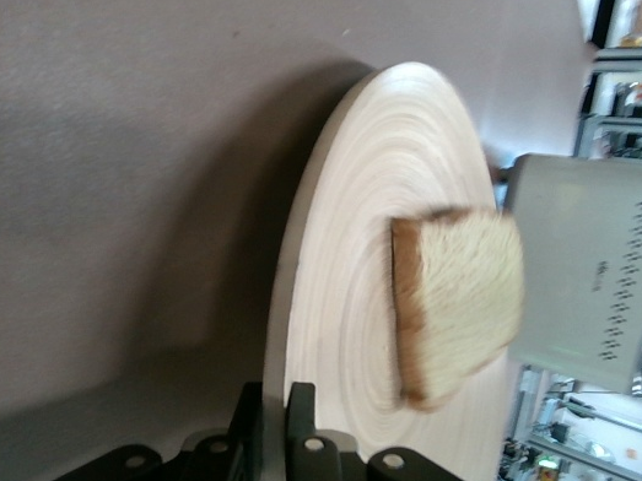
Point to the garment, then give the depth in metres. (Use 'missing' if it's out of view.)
missing

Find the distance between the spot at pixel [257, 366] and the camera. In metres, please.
around 0.216 m

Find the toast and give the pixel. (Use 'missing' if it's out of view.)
[457, 300]

